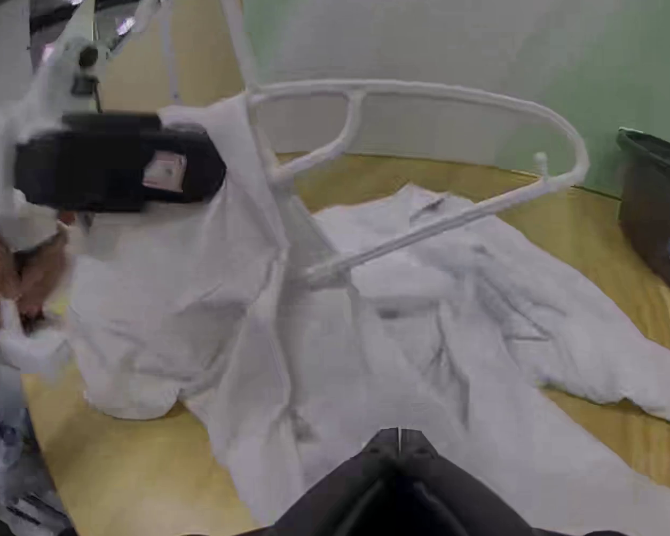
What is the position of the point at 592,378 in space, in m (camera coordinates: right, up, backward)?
(0.189, -0.079, -0.158)

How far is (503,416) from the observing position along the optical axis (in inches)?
6.33

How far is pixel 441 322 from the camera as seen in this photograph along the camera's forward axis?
235mm

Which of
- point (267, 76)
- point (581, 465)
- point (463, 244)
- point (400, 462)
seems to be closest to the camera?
point (400, 462)

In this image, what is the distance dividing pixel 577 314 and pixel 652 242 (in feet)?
0.717

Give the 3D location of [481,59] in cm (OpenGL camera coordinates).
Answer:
(24.8, 40.5, -44.4)

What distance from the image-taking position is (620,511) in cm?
8.1

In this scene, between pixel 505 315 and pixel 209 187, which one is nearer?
pixel 209 187

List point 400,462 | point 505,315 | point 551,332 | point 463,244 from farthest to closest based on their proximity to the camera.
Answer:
1. point 463,244
2. point 505,315
3. point 551,332
4. point 400,462

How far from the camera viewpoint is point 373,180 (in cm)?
54.7

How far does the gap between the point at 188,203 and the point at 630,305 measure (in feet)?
1.299

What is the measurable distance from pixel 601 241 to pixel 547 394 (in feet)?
0.945

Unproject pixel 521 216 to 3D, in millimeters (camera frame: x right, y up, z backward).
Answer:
(265, 82, -381)

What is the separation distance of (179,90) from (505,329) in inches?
46.81

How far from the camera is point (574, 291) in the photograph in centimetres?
22.9

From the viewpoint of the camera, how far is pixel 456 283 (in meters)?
0.270

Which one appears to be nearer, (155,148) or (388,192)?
(155,148)

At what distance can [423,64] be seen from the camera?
1.662 ft

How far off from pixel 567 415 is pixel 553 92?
21.79 inches

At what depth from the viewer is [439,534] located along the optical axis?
0.178 ft

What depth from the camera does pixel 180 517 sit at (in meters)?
0.147

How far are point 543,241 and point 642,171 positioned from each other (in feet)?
0.590

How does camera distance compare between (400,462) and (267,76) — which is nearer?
(400,462)
